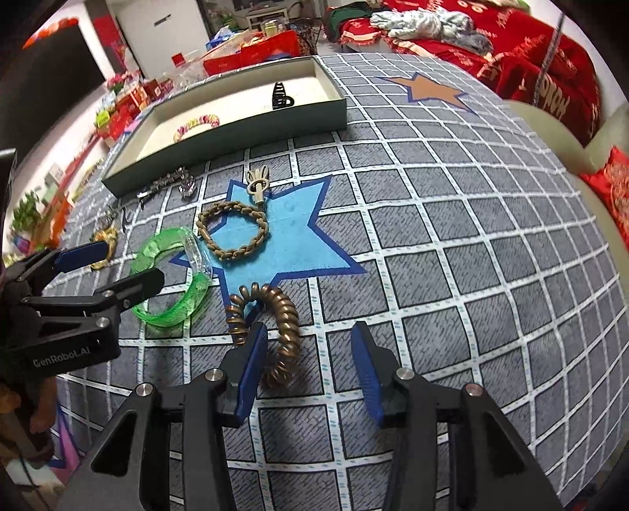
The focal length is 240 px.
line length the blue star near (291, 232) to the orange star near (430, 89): 0.325m
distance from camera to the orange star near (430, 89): 0.252m
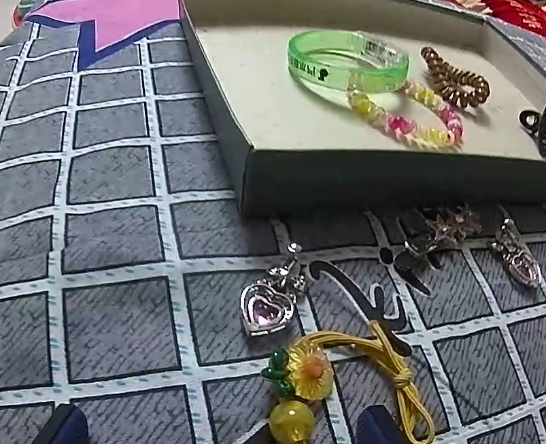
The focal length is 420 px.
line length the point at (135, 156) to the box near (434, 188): 0.135m
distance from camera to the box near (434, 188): 0.179m
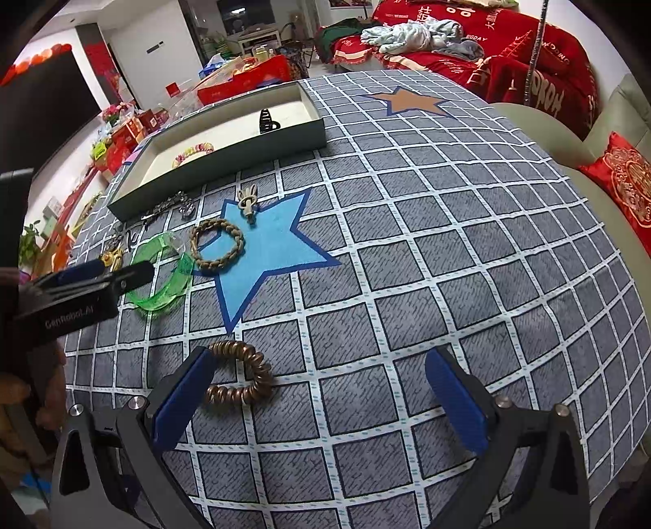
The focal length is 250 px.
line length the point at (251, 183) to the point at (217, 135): 0.175m
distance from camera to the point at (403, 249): 0.168m
